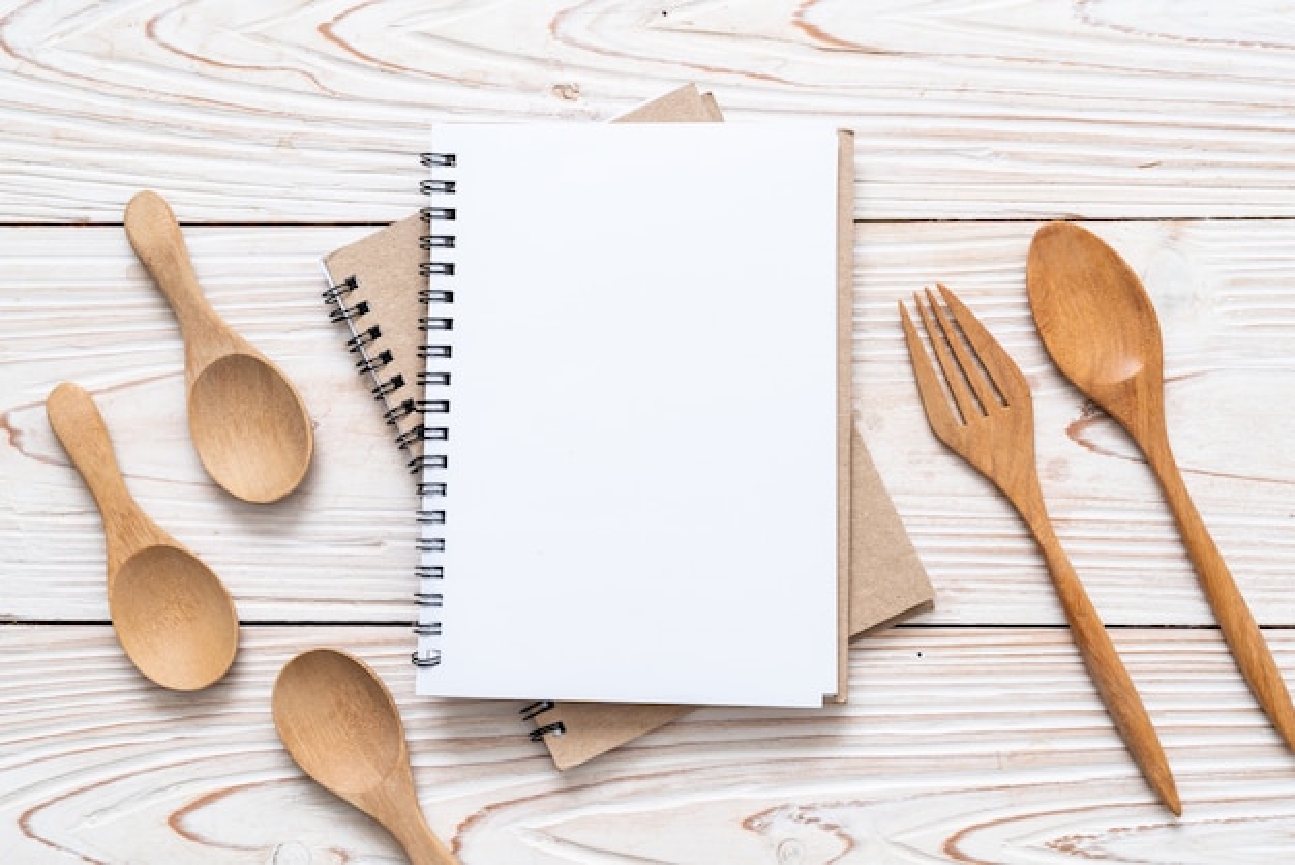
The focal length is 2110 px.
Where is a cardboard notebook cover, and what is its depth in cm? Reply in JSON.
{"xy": [400, 392], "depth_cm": 77.1}
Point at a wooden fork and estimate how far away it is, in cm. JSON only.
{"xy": [1012, 472], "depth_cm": 75.6}
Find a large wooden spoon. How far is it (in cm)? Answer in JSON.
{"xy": [222, 375], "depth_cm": 77.0}
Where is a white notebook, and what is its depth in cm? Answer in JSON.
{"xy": [631, 414], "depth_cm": 76.0}
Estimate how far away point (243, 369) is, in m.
0.769
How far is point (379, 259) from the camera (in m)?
0.774
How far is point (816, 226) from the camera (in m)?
0.762
